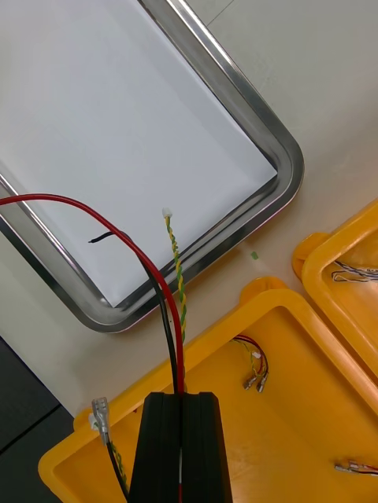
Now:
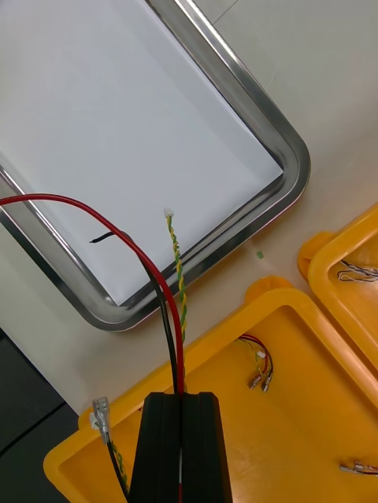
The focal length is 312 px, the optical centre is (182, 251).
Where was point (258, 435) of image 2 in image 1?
[254, 436]
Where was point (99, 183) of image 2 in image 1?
[94, 185]
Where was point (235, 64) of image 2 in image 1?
[229, 66]
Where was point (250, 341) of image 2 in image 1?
[245, 342]
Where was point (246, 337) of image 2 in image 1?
[241, 338]
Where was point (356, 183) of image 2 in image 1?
[349, 184]
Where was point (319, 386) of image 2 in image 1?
[314, 386]
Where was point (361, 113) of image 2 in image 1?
[354, 115]
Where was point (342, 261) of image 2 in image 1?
[336, 261]
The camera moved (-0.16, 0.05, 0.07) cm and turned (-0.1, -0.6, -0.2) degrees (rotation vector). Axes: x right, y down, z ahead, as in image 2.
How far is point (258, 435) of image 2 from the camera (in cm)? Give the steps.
In image 1: (254, 436)
Lens distortion: small
Corrected for the turn = (254, 436) rotated by (0.1, 0.6, 0.2) degrees = (257, 436)
Disparity in x = 257 - 258 = -1 px, too small to triangulate
Depth by eye: about 33.5 cm
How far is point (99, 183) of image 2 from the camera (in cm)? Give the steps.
In image 1: (94, 185)
Lens distortion: small
Corrected for the turn = (94, 185) rotated by (0.1, 0.6, 0.2) degrees = (98, 184)
Disparity in x = 98 - 99 = -1 px, too small to triangulate
Depth by eye: about 30.7 cm
